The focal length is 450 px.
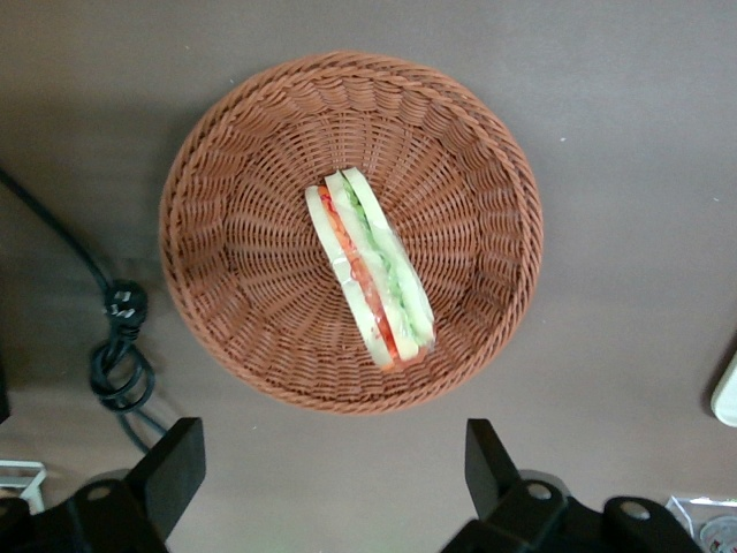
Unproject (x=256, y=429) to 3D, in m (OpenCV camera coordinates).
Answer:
(-0.125, 0.158, 0.481)

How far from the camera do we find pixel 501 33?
0.330 metres

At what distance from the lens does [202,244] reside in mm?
363

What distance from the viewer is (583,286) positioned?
16.35 inches

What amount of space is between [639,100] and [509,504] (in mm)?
364

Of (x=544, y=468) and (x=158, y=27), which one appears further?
(x=544, y=468)

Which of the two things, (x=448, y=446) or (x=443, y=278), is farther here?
(x=448, y=446)

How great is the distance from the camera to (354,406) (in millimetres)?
399

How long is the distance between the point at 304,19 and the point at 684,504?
0.659 metres

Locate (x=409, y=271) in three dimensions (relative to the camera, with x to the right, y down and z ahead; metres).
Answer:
(0.026, -0.008, 0.310)

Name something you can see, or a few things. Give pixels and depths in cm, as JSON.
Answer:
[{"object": "sandwich", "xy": [369, 266], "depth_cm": 31.1}, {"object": "basket", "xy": [241, 264], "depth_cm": 39.2}]

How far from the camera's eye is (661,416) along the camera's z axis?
1.578 feet

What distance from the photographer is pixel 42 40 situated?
328mm

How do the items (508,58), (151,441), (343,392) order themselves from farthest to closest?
(151,441), (343,392), (508,58)

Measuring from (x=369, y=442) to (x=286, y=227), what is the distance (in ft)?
0.856

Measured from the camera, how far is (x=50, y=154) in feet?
1.184

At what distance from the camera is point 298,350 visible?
0.420 metres

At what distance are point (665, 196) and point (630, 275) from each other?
2.97 inches
